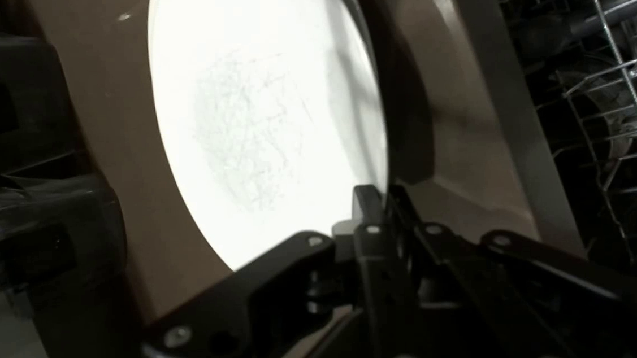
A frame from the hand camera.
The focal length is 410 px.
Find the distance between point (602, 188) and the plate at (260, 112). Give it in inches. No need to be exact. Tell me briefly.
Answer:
The distance of point (602, 188) from the plate at (260, 112) is about 14in.
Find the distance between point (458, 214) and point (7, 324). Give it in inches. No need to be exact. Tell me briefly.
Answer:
The distance of point (458, 214) from point (7, 324) is about 21in.
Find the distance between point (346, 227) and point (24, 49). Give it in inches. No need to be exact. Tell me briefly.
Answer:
The distance of point (346, 227) from point (24, 49) is about 20in.
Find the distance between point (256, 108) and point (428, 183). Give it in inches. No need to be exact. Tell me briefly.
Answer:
The distance of point (256, 108) from point (428, 183) is about 4in.
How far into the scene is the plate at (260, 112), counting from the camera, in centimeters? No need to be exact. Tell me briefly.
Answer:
The distance between the lens and the plate at (260, 112) is 24cm.
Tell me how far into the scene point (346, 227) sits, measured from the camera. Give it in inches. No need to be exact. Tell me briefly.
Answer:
The estimated depth of point (346, 227) from the camera is 6in.
